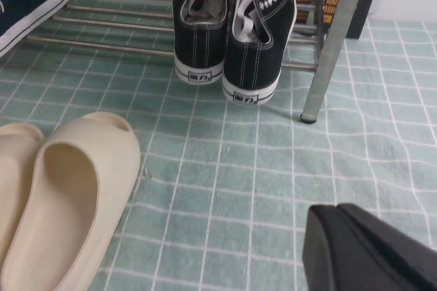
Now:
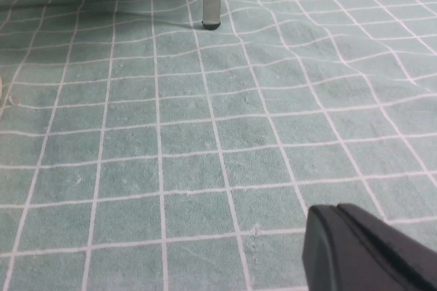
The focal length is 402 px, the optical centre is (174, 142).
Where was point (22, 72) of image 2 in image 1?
[154, 142]
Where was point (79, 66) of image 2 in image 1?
[196, 144]
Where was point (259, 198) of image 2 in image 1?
out of view
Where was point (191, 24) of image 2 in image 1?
[291, 113]
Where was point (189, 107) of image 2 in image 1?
[277, 209]
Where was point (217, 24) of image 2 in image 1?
[314, 120]
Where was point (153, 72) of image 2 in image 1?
[253, 164]
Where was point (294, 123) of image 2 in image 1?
hidden
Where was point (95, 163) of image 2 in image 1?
[202, 249]
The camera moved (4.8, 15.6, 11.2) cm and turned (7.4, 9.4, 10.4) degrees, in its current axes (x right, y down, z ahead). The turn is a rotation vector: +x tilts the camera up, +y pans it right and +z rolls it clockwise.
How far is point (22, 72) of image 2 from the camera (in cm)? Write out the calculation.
Same point in image 1: (154, 142)
Lens distortion: small
Without the rotation = (154, 142) rotated by (-7.4, -9.4, -10.4) degrees = (92, 204)
Disparity in y = 204 - 72 = 132 px
Pixels from centre = 204 - 142 = 62 px
Depth = (focal length · move down - pixels from centre · move ahead) / disparity = (402 · 15.6 - 62 · 11.2) / 132 = (6271.2 - 694.4) / 132 = 5576.8 / 132 = 42.2 cm
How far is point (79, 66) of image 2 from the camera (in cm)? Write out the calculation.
Same point in image 1: (196, 144)
Lens distortion: small
Without the rotation = (196, 144) rotated by (-7.4, -9.4, -10.4) degrees = (135, 198)
Disparity in y = 198 - 66 = 132 px
Pixels from centre = 198 - 142 = 56 px
Depth = (focal length · move down - pixels from centre · move ahead) / disparity = (402 · 15.6 - 56 · 11.2) / 132 = (6271.2 - 627.2) / 132 = 5644 / 132 = 42.8 cm
